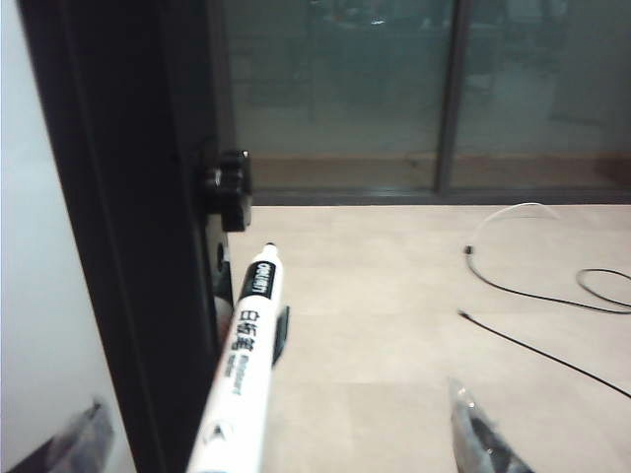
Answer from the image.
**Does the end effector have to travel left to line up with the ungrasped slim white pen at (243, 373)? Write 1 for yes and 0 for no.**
1

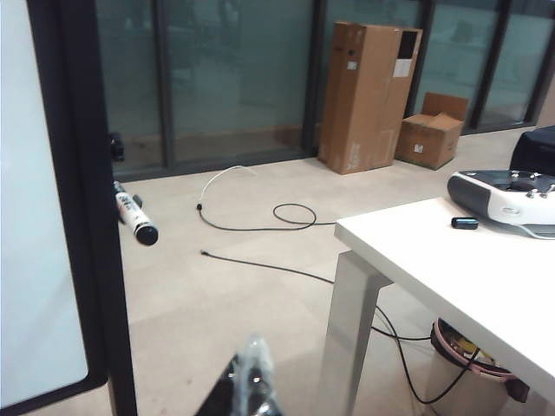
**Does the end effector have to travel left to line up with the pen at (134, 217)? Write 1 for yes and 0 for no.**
1

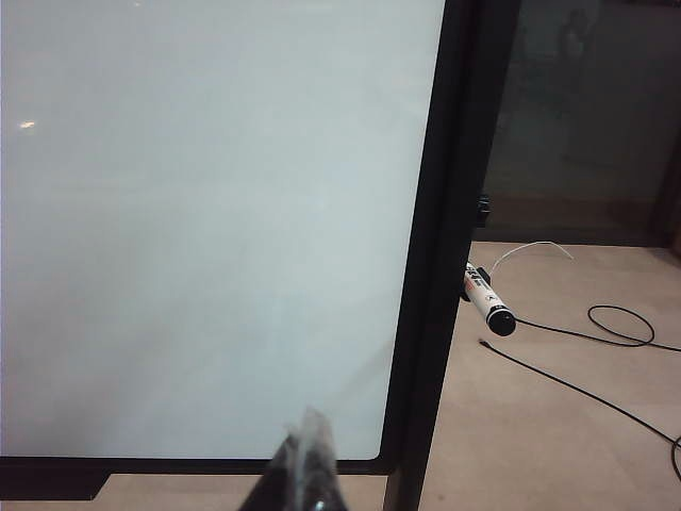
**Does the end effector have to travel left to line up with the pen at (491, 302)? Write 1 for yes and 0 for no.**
0

